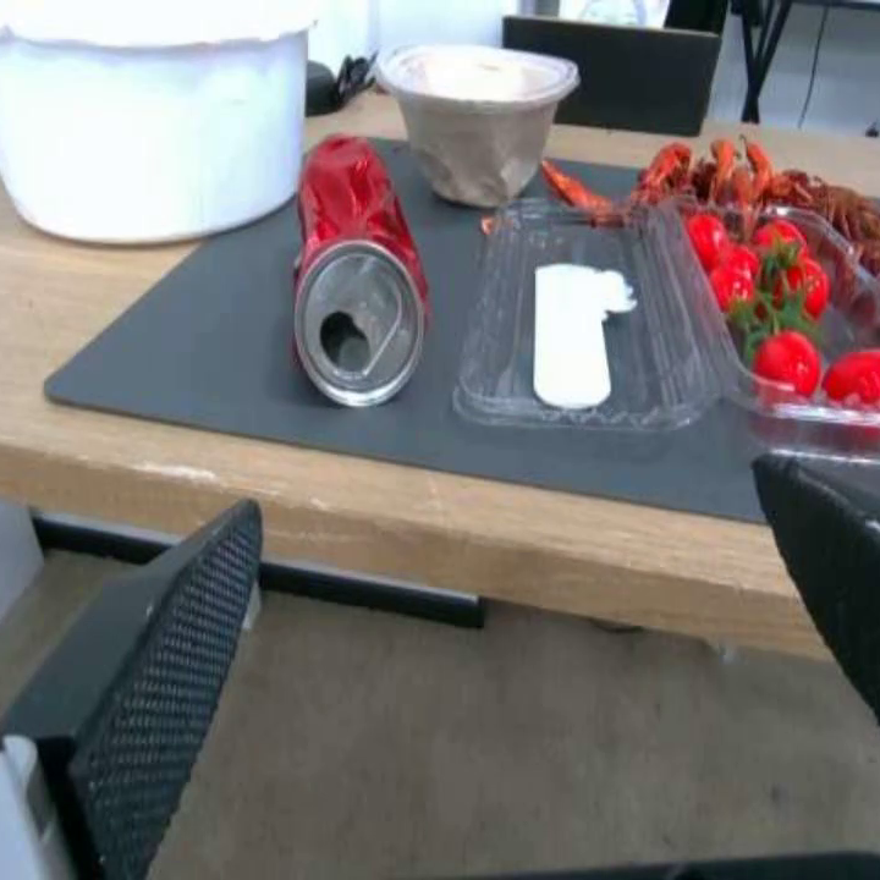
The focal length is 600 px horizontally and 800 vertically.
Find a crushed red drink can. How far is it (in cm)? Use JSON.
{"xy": [358, 325], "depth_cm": 24.7}
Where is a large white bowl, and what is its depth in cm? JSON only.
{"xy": [138, 120], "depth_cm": 32.8}
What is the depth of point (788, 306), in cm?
29.2
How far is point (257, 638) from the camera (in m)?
1.126
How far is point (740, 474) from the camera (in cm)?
23.3
